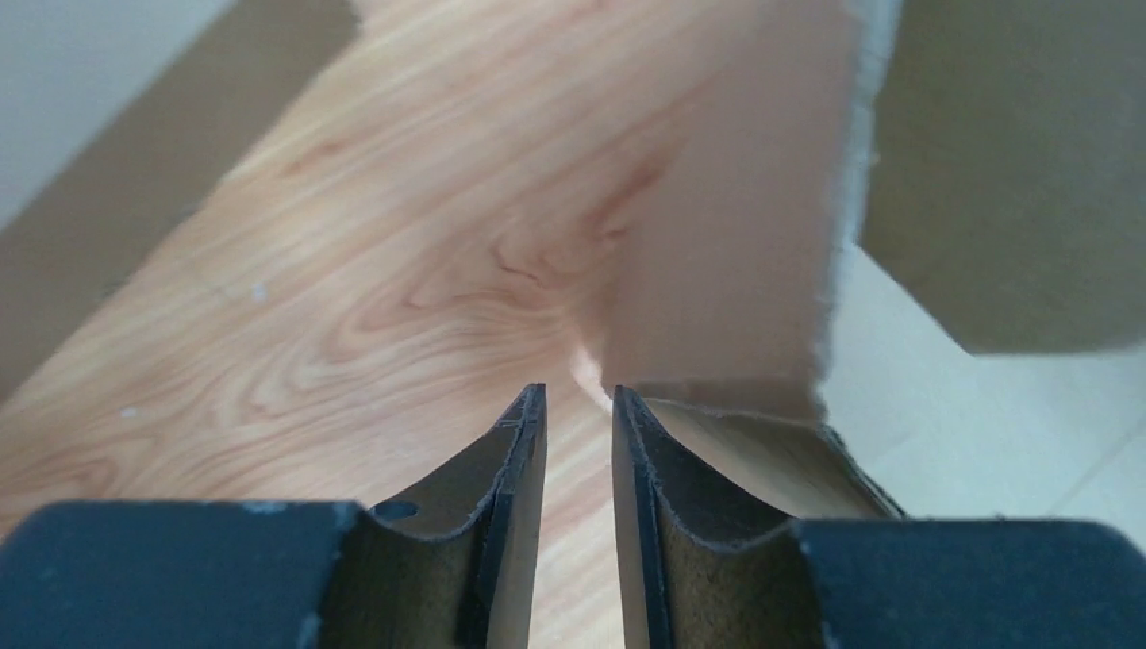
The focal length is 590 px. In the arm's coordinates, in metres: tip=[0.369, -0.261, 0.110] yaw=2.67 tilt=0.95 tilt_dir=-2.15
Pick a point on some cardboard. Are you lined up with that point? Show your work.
Cardboard: pixel (129, 188)
Going straight down, the gripper lands at: (544, 382)
Gap right in the image ≈ -0.139 m
Gap up in the image ≈ 0.063 m
Image right, in the arm's axes = (cos(yaw), sin(yaw)) = (cos(2.67), sin(2.67)) = (-0.891, 0.454)
Image up, in the arm's axes = (-sin(yaw), cos(yaw)) = (-0.454, -0.891)
Move = gap right × image right + gap up × image up = -0.139 × (-0.891, 0.454) + 0.063 × (-0.454, -0.891) = (0.095, -0.119) m
Goal = tip + move = (0.369, -0.261) + (0.095, -0.119) = (0.464, -0.380) m
Length of the move = √(0.095² + (-0.119)²) = 0.152 m
Lined up (within 0.02 m)? 0.152 ≥ 0.02, so no
